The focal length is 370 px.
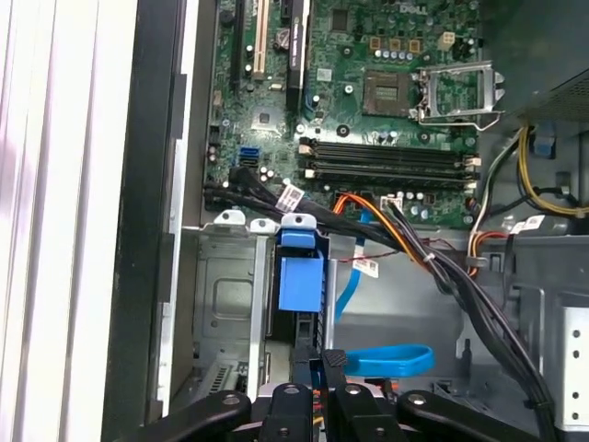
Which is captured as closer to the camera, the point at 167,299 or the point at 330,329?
the point at 167,299

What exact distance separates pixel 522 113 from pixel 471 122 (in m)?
0.039

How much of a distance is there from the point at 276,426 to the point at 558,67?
292 millimetres

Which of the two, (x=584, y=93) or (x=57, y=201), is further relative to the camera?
(x=57, y=201)

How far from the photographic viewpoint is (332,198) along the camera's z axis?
324 mm

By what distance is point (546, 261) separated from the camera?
0.241m

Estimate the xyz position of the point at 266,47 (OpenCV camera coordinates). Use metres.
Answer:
(-0.024, -0.162, 0.329)

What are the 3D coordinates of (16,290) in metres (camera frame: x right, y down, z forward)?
(-0.252, 0.058, 0.328)

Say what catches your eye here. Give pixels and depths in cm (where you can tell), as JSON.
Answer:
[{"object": "motherboard", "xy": [368, 92], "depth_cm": 33.2}, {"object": "drive cage", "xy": [225, 295], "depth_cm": 33.2}, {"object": "blue cable", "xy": [391, 360]}, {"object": "disk", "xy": [299, 281], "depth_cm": 18.0}]

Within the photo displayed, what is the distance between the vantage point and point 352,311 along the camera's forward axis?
1.112ft

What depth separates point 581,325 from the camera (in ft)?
0.593

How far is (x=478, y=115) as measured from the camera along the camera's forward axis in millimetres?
318

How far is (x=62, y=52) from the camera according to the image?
0.343 metres

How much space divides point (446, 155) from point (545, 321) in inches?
6.19

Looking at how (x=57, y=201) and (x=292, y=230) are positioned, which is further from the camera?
(x=57, y=201)

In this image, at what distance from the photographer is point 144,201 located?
163mm

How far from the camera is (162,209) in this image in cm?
16.5

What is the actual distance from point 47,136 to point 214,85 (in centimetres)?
16.6
